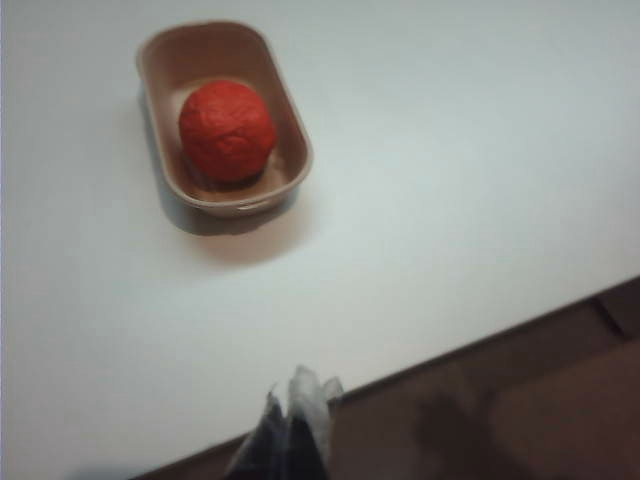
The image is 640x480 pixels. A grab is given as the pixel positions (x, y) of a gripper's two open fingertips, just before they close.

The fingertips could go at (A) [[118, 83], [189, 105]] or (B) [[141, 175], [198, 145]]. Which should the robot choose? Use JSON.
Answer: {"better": "A", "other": "blocked"}

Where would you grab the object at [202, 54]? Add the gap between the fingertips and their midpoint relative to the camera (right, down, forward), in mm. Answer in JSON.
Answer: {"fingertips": [[250, 92], [293, 91]], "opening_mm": 39, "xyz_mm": [-51, -136, 414]}

